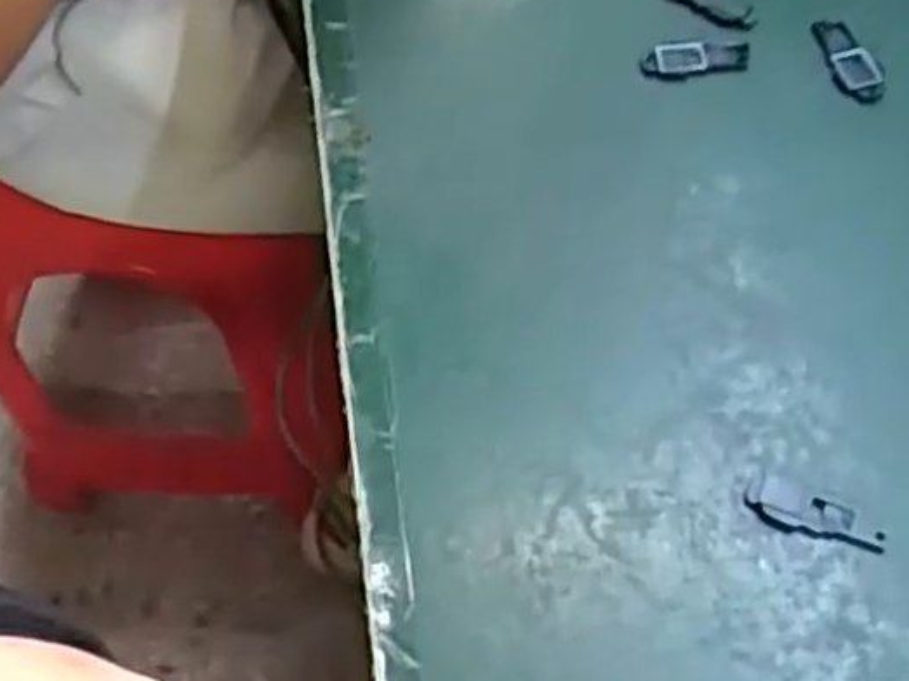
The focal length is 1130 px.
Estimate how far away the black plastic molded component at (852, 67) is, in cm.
42.1
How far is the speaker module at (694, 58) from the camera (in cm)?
42.4
